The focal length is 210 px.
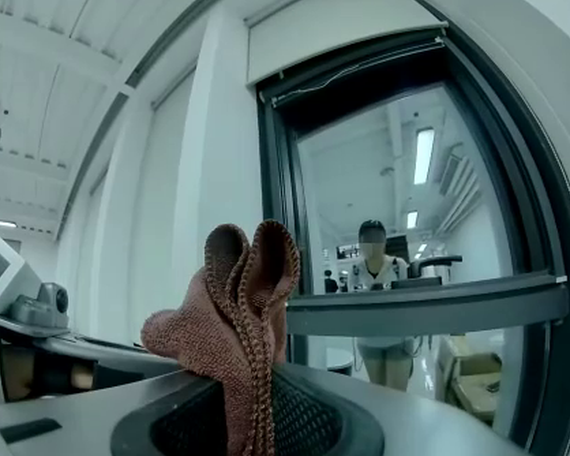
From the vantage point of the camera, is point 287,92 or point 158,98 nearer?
point 287,92

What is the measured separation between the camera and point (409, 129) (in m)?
2.264

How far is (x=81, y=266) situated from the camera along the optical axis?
1.650 meters

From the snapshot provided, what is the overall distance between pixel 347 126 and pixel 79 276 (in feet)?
11.581

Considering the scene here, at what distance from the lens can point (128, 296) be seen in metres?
0.876

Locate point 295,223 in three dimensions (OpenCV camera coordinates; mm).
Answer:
(34, -16, 687)

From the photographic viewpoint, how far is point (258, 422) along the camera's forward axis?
7.2 cm

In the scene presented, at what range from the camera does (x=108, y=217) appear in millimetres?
913

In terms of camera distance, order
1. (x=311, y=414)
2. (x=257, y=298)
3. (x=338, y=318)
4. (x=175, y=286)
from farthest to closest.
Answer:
(x=338, y=318)
(x=175, y=286)
(x=257, y=298)
(x=311, y=414)

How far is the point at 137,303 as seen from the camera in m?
0.820

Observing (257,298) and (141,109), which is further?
(141,109)

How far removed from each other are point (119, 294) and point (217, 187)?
947 millimetres

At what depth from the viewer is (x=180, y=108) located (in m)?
1.064

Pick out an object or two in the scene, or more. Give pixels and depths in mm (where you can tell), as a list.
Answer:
- glass [404,206]
- cloth [244,306]: 90 mm

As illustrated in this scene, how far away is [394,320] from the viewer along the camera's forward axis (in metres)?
0.411

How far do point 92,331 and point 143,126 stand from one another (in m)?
1.402

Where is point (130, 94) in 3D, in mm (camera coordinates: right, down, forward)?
(-1189, -1144, 1284)
